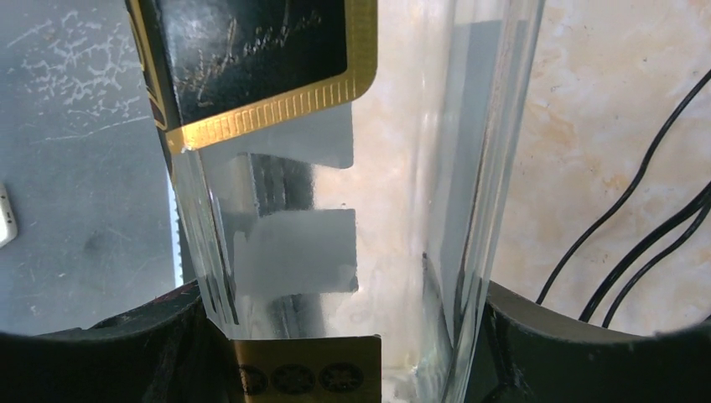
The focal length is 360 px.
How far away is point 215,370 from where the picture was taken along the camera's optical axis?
88 millimetres

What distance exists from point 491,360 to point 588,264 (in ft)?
0.64

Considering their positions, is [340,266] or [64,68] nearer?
[340,266]

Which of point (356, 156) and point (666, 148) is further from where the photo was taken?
point (666, 148)

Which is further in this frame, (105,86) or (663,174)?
(105,86)

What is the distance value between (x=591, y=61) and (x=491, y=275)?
152 millimetres

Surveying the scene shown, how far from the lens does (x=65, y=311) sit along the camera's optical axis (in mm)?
432

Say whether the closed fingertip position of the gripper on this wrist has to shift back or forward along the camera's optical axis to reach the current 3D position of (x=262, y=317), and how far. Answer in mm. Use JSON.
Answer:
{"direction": "back", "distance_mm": 68}

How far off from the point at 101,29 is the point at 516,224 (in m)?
0.46

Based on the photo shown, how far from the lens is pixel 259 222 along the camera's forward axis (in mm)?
73

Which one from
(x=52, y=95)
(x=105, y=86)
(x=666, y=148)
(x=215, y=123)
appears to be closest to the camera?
(x=215, y=123)

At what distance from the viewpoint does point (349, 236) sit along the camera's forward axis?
0.07 meters

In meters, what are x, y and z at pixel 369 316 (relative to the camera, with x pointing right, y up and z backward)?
(0.003, -0.025, -0.080)

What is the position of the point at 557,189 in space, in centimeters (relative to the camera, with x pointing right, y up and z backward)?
(13.2, 1.0, -23.6)

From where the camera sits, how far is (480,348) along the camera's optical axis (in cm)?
8.4

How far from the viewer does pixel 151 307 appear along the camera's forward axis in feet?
0.28

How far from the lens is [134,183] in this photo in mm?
379

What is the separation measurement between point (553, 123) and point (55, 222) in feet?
1.76

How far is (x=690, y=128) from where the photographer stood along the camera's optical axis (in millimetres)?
209

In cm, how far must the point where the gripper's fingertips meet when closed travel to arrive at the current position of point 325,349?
6.9

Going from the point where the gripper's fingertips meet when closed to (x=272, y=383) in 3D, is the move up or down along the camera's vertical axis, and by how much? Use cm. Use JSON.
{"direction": "down", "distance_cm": 2.2}

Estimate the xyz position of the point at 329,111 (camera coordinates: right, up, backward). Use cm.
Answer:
(-0.4, 1.6, -6.1)

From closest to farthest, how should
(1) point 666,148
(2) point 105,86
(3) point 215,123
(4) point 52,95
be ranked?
(3) point 215,123
(1) point 666,148
(2) point 105,86
(4) point 52,95

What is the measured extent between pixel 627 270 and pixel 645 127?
88 mm

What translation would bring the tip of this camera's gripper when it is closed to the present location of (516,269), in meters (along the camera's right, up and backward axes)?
(0.114, -0.024, -0.098)

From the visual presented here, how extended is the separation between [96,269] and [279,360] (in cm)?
42.9

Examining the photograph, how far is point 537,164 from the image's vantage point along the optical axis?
24.0cm
